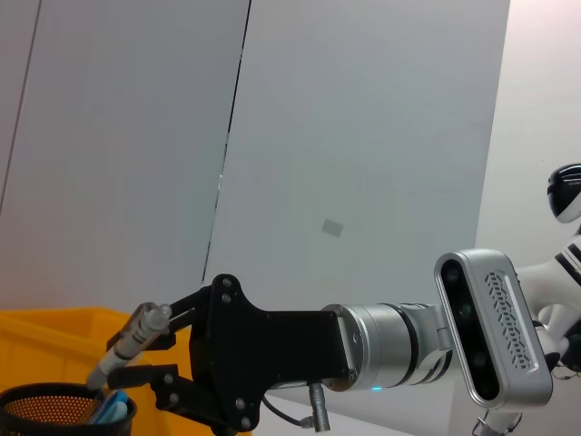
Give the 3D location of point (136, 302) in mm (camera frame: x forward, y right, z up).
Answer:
(734, -195, -108)

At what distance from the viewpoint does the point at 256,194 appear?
87.6 centimetres

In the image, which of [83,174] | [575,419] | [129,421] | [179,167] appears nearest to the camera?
[129,421]

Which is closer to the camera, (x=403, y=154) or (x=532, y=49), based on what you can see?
(x=403, y=154)

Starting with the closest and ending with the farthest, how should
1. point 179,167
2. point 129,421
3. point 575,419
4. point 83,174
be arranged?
point 129,421
point 83,174
point 179,167
point 575,419

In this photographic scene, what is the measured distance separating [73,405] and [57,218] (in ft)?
0.868

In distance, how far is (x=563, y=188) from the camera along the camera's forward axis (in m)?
1.942

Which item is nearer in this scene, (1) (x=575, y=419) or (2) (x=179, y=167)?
(2) (x=179, y=167)

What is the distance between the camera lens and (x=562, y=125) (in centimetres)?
223.2

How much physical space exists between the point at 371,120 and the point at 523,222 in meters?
1.646

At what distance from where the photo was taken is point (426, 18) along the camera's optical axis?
0.832 meters

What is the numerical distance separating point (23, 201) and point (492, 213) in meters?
2.069

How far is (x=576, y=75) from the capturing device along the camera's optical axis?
2.237 m

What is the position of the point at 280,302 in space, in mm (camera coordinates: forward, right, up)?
(849, -6, -126)

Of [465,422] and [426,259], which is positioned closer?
[426,259]

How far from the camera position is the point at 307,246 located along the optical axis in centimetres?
84.5

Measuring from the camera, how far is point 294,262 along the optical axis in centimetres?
84.9

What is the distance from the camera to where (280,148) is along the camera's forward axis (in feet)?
2.864

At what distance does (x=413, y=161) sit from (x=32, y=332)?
560 millimetres

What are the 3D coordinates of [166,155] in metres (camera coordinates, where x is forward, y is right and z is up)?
(0.751, -0.159, 0.088)

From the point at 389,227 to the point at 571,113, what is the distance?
1781mm

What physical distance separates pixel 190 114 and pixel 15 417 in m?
0.552

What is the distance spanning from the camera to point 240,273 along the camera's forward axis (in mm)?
872
